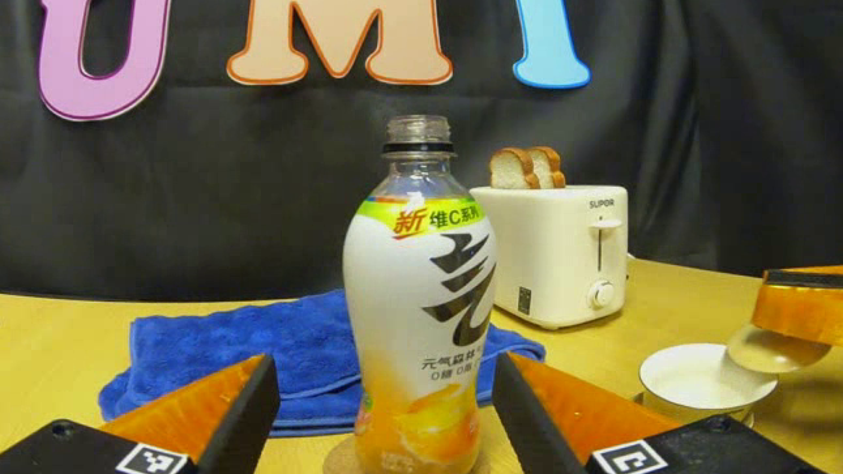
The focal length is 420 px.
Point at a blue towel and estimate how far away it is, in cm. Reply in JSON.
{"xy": [185, 346], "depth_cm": 28.7}
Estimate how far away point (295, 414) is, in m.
0.237
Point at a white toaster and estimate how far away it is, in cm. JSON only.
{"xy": [563, 226], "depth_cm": 38.1}
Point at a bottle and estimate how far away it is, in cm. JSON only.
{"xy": [418, 265], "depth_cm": 14.2}
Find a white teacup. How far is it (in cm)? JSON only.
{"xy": [696, 385], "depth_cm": 19.0}
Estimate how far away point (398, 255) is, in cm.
14.5
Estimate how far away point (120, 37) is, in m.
0.530
